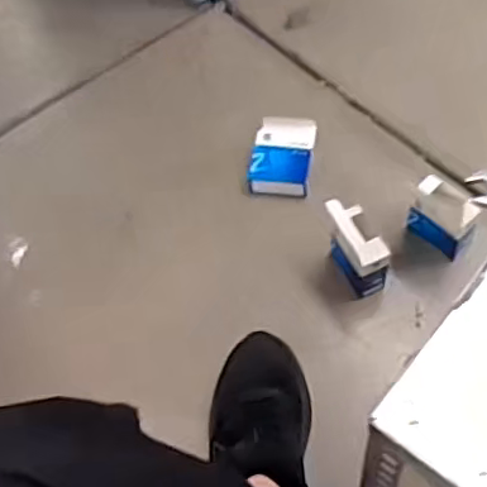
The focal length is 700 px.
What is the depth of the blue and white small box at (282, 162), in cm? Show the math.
Edge pixels: (281, 117), (281, 196)
True size ~ 11.4 cm
Size in the image = 196 - 117 = 79 px
Distance from the camera = focal length * true size / size in the image = 700 * 11.4 / 79 = 101.0 cm
